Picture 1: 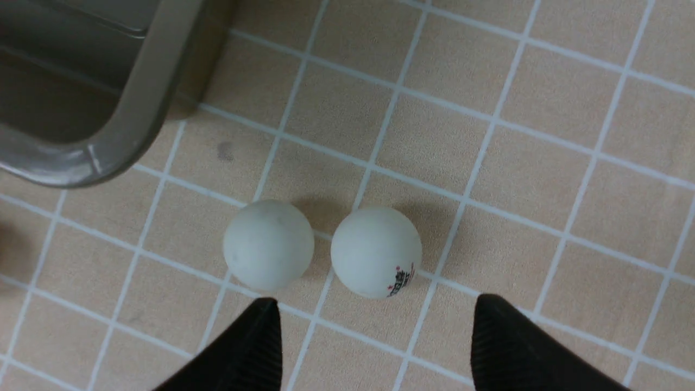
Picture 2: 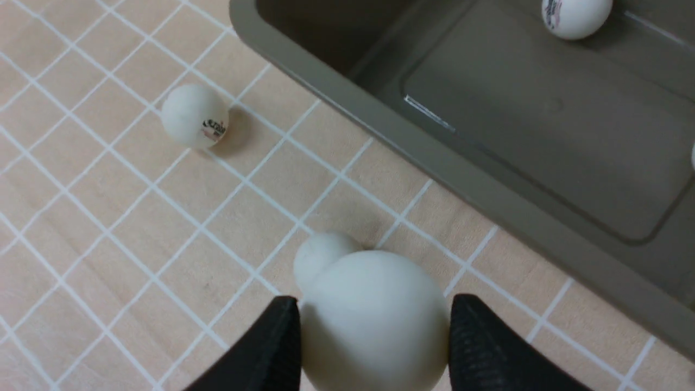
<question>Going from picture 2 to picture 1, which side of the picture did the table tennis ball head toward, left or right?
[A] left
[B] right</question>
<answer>B</answer>
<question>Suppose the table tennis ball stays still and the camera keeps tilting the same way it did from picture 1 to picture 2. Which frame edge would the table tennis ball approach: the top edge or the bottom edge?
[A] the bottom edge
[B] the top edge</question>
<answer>B</answer>
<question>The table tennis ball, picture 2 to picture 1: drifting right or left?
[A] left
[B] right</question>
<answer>B</answer>
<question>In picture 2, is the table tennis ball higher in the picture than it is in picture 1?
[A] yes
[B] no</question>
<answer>A</answer>
